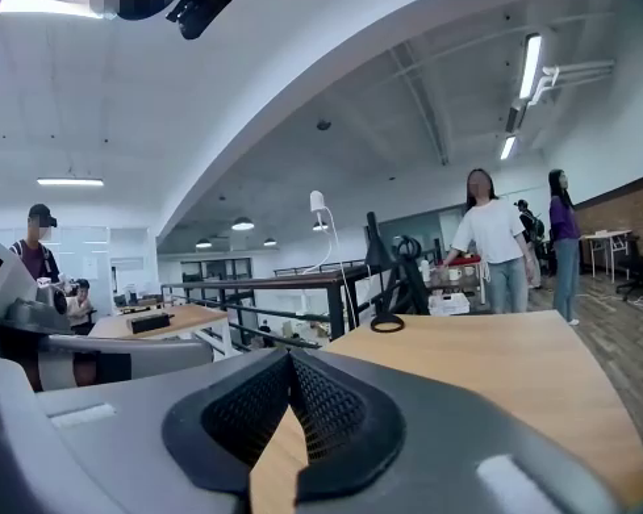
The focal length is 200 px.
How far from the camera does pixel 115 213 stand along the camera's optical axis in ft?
9.32

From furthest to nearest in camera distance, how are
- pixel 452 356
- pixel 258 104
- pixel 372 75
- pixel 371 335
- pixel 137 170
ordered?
1. pixel 137 170
2. pixel 372 75
3. pixel 258 104
4. pixel 371 335
5. pixel 452 356

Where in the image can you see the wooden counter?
(488, 381)

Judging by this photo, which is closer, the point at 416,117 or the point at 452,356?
the point at 452,356

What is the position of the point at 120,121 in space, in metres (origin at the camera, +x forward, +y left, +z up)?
(1.757, 3.052, 2.129)

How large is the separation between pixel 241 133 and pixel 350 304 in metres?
1.44

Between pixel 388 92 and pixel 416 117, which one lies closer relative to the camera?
pixel 388 92

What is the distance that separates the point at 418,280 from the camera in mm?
1293

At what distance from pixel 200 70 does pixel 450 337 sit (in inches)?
132.18

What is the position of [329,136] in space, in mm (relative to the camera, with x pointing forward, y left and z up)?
(3376, -200, 2245)

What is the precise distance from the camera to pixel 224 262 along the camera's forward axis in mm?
5103

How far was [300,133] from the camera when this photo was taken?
315.0 cm

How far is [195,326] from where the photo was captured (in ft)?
3.74

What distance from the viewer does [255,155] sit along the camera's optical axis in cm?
348.8

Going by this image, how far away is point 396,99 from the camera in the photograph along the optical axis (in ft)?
8.65

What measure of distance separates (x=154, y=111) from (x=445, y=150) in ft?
19.42

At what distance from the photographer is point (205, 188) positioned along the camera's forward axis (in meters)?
2.06

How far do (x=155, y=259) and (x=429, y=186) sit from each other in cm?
709.0

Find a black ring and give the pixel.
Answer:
(387,324)
